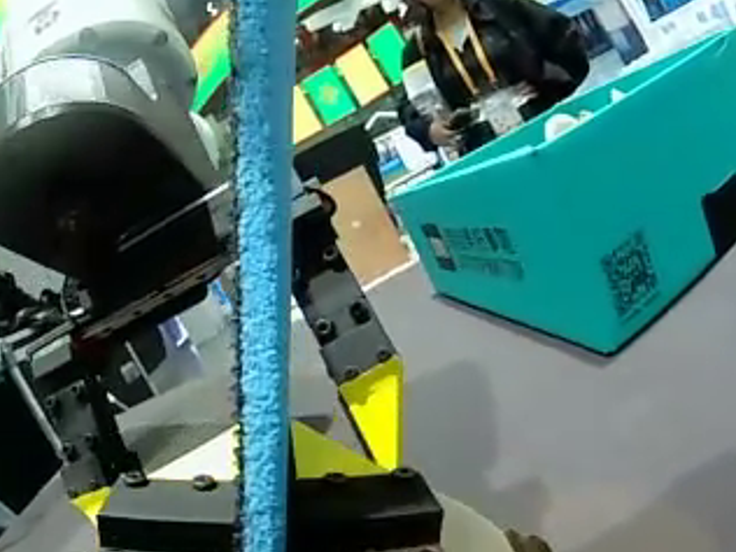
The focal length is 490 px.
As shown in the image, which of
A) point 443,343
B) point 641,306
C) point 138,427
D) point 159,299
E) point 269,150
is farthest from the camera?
point 138,427

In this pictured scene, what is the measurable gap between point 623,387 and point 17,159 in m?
0.30

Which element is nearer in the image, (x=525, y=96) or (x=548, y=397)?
(x=548, y=397)

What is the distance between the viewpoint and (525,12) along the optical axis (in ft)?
4.29

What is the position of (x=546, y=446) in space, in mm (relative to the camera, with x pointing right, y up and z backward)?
(101, -92, -248)

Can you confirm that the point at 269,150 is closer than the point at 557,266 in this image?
Yes

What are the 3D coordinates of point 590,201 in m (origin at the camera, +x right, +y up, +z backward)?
(0.137, 0.042, -0.276)

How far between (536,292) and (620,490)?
0.621ft

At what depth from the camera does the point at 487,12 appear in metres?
1.34

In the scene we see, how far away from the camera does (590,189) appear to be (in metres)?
0.28

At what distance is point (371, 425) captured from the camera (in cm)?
15.3

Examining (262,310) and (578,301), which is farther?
(578,301)

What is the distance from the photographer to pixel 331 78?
23.471 feet

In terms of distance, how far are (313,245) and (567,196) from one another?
18.0cm

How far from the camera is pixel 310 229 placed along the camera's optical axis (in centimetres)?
16.4

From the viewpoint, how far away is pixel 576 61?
131.7 centimetres

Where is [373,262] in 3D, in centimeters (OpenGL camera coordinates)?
(6.3, 15.0, -528.5)

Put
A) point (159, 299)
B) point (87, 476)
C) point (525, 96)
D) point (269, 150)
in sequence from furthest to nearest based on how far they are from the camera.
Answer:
point (525, 96), point (159, 299), point (87, 476), point (269, 150)

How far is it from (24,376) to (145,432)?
1493mm

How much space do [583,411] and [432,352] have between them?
8.61 inches

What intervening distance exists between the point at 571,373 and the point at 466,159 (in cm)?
40.1

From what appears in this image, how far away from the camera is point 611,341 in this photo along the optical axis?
29.0cm

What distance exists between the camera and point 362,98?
23.630ft
